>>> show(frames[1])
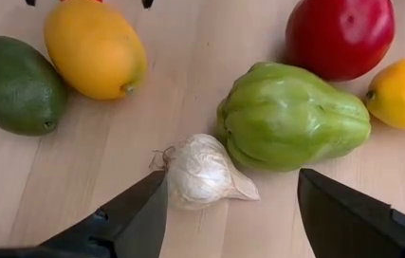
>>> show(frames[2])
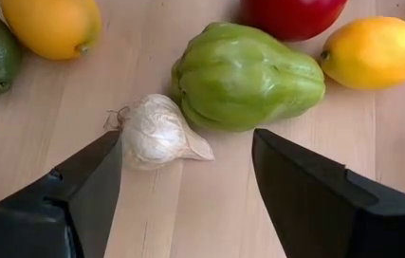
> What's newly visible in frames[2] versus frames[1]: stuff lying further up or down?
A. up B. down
B
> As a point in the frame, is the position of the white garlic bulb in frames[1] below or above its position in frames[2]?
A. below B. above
A
